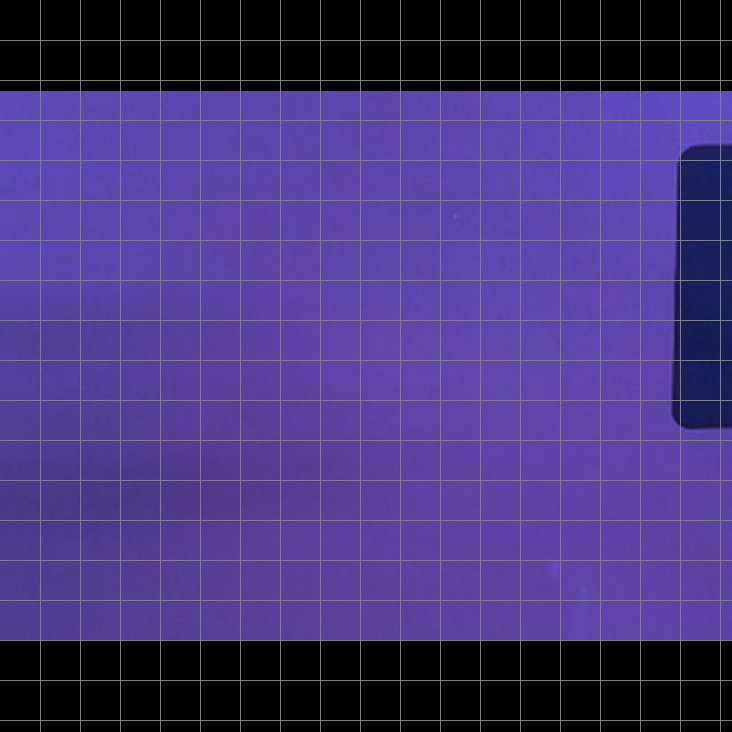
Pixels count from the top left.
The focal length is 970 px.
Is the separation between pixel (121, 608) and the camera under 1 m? Yes.
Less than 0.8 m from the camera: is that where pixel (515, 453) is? Yes.
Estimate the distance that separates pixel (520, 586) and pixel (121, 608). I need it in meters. 0.240
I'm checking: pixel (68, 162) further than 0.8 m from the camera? No.
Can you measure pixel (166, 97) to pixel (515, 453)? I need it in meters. 0.278
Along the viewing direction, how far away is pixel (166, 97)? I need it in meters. 0.524
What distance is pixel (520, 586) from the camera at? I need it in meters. 0.586
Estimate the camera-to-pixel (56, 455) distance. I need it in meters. 0.580
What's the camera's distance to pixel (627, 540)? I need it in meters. 0.576
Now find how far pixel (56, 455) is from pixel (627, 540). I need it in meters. 0.340
